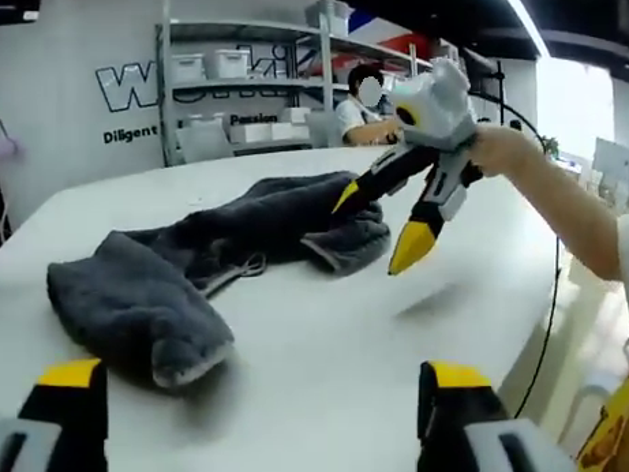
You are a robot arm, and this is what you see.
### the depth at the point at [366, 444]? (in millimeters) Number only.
137

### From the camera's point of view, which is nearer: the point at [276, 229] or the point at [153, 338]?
point at [153, 338]

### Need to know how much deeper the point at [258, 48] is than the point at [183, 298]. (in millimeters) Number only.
2322

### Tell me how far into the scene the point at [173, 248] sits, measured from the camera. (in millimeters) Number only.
306

